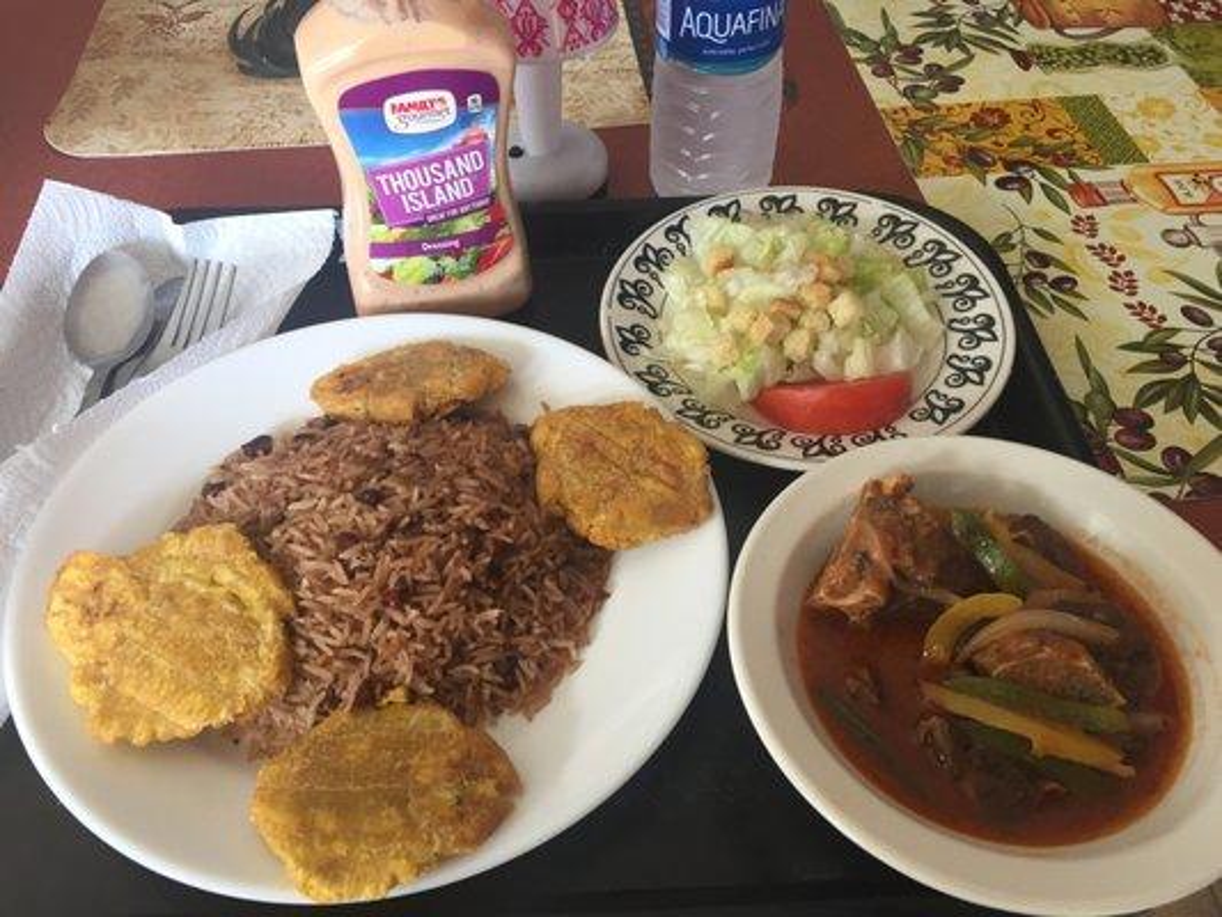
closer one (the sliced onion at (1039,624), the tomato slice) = The sliced onion
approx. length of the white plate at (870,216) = 184 millimetres
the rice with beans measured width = 158 millimetres
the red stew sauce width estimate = 129 millimetres
